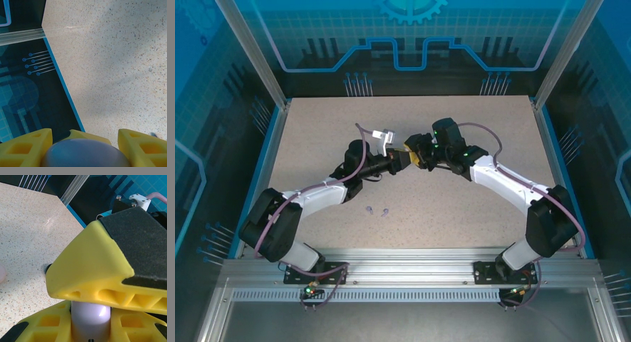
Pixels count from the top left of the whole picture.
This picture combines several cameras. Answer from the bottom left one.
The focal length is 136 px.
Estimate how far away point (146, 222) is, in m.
0.06
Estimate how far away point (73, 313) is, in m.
0.07
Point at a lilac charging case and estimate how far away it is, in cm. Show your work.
Pixel: (90, 321)
Edge pixels: (71, 321), (110, 323)
Apparent span = sqrt((110 - 71)^2 + (323 - 321)^2) = 39 px
True span: about 1.9 cm
Distance from the camera = focal length * true span / apparent span = 136 * 1.9 / 39 = 6.6 cm
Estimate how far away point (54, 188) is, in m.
0.66
